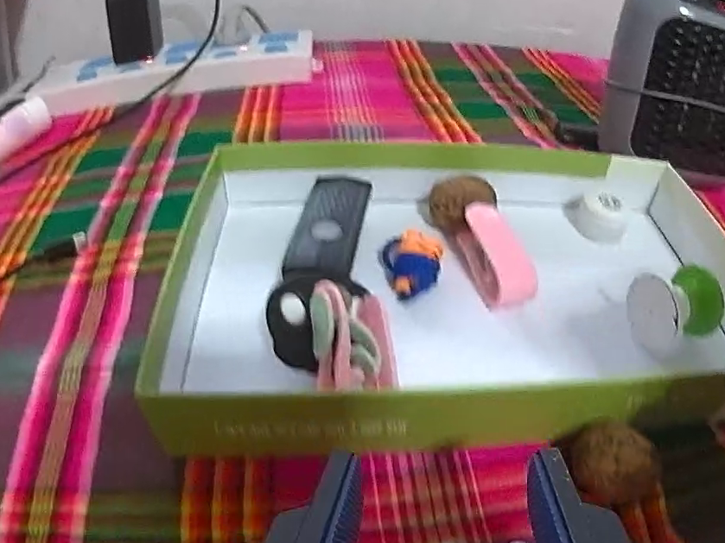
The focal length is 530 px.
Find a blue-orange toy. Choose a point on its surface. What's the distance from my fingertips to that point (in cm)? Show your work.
Where the fingertips would meet: at (442, 466), depth ≈ 13.1 cm
Blue-orange toy: at (411, 264), depth ≈ 21.1 cm
Ahead = object depth - fingertip depth = 21.1 - 13.1 = 8.0 cm
Right of the fingertips ≈ -1.2 cm
Down from the fingertips ≈ -6.0 cm
Distance = √(ahead² + right² + down²) = √(8.0² + (-1.2)² + (-6.0)²) = 10.1 cm
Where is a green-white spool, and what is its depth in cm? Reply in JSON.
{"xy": [673, 304], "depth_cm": 19.3}
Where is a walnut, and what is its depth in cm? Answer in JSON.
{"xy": [458, 198], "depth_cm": 23.4}
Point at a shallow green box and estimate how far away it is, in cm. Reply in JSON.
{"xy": [357, 423], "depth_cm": 15.2}
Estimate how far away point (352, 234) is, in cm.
20.9
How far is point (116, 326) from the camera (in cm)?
19.1
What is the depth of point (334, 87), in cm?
37.5
